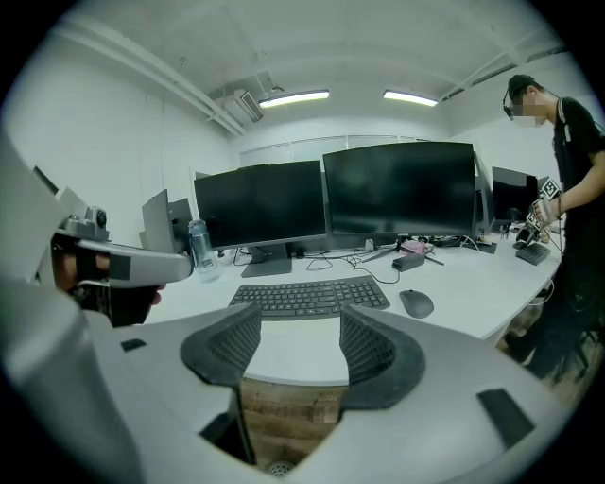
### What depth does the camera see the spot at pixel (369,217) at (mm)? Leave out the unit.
558

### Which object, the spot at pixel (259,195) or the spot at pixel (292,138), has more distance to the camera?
spot at pixel (292,138)

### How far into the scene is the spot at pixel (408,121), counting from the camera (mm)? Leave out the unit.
2262

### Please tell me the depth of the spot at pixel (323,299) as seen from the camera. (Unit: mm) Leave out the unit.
347

